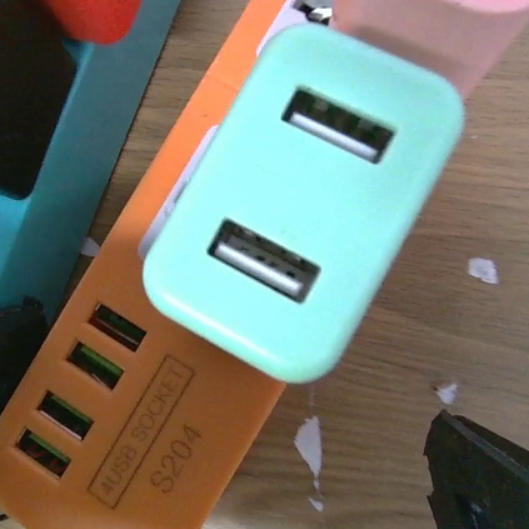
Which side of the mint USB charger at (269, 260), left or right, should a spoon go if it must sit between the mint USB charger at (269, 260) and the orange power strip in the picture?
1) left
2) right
1
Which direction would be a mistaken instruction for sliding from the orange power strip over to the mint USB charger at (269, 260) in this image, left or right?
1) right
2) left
2
